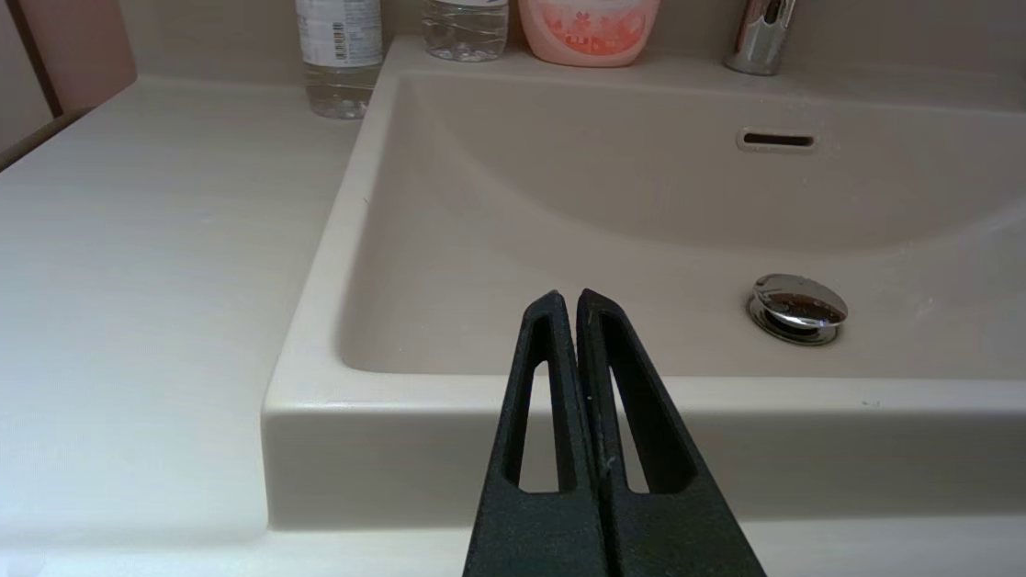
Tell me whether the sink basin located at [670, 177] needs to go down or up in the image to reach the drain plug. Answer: down
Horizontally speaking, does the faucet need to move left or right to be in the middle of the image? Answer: left
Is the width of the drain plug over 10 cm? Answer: No
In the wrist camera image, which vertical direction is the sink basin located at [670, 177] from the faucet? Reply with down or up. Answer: down
